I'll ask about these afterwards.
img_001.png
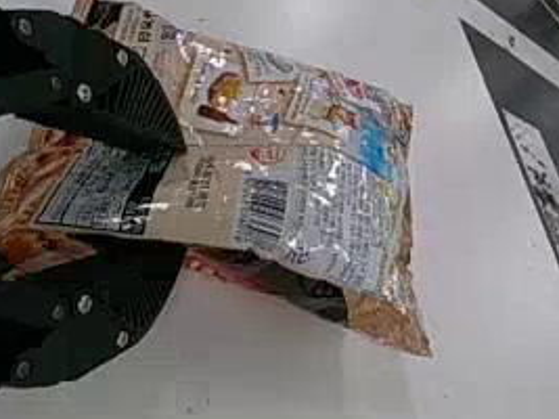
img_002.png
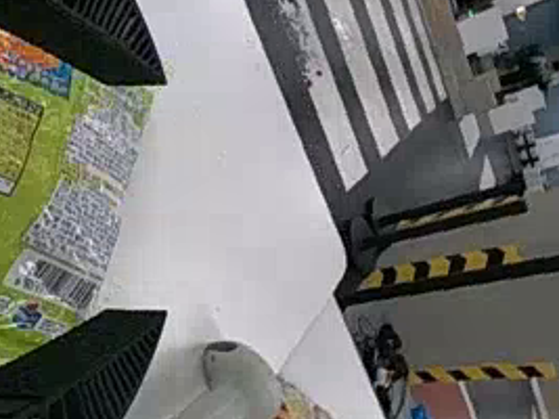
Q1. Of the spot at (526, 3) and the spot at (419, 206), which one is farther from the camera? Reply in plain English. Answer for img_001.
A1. The spot at (526, 3) is further.

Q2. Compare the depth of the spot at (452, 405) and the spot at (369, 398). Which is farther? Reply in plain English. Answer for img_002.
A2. That would be the spot at (452, 405).

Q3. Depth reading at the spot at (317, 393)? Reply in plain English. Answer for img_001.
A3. 23.3 centimetres from the camera.

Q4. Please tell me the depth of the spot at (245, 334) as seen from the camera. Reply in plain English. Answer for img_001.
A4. Roughly 22.9 centimetres.

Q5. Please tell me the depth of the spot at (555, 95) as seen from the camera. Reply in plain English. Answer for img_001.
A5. Maybe 344.2 centimetres.

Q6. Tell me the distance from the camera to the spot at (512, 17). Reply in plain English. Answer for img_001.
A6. Depth: 383.8 centimetres.

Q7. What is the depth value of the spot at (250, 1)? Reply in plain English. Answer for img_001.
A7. I'd say 37.9 centimetres.

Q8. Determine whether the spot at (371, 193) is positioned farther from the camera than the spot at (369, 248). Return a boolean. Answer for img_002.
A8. true

